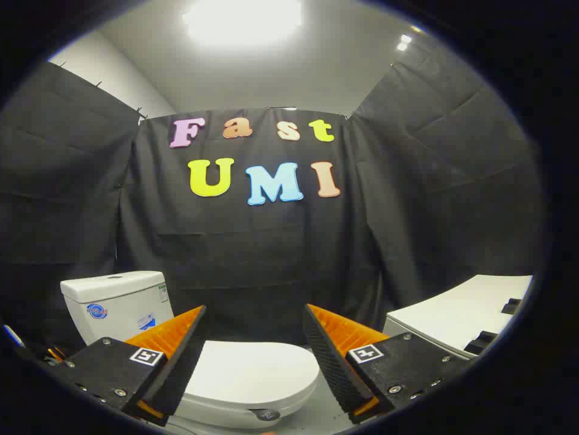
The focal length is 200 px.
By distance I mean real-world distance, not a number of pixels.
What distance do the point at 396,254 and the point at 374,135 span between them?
0.96m

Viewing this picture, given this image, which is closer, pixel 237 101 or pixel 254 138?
pixel 254 138

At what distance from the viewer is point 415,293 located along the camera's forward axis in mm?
739

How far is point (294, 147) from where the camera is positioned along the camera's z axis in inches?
56.17

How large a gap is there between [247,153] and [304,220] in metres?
0.68

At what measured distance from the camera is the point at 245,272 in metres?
1.08

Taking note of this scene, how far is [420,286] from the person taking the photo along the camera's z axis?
0.73m

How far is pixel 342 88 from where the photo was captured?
2.00 meters

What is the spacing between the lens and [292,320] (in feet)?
3.52

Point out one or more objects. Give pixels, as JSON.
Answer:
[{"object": "closed toilet lid", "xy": [253, 371]}]

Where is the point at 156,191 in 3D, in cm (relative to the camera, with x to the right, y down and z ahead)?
(-82.5, -20.2, 103.1)

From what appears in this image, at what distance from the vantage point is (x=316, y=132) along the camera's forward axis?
1.53m

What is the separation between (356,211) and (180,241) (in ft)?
3.71

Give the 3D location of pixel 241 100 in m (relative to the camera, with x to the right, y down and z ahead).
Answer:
(-0.588, -1.889, 2.255)

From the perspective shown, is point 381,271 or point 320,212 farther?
point 320,212

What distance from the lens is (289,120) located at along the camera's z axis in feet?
5.02

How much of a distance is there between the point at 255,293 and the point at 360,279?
65.9cm
